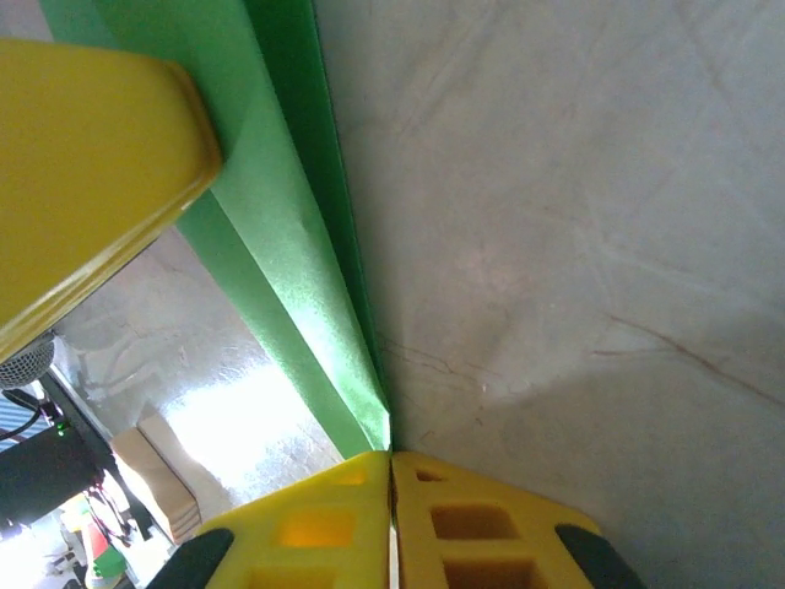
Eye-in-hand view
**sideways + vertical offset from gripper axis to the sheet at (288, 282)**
left by 0.018 meters and up by 0.039 meters

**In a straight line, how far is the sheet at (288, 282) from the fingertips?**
around 0.043 meters

